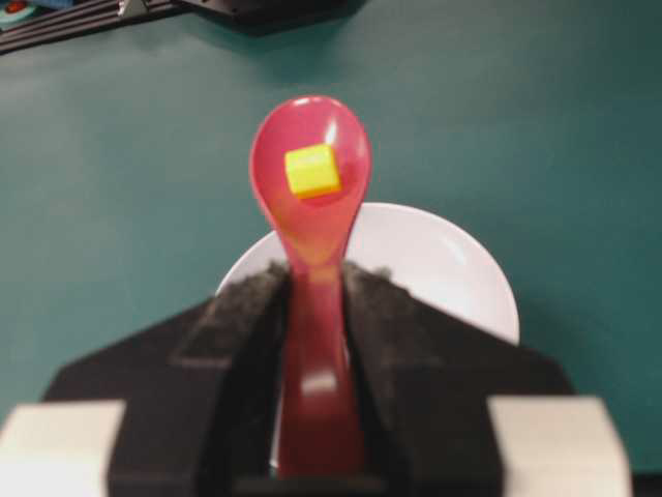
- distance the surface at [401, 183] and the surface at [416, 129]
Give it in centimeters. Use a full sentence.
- The segment joining the surface at [401, 183] and the surface at [416, 129] has a length of 4.9 centimeters.
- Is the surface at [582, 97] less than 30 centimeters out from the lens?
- no
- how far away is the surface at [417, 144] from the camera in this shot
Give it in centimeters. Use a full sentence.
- Relative to the camera, the surface at [417, 144] sits at a depth of 46.4 centimeters.
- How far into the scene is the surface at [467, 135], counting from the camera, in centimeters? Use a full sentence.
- The distance from the camera to the surface at [467, 135] is 46.2 centimeters.
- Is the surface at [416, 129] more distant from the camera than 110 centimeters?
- no
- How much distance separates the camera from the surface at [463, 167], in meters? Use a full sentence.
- The estimated depth of the surface at [463, 167] from the camera is 0.447 meters.
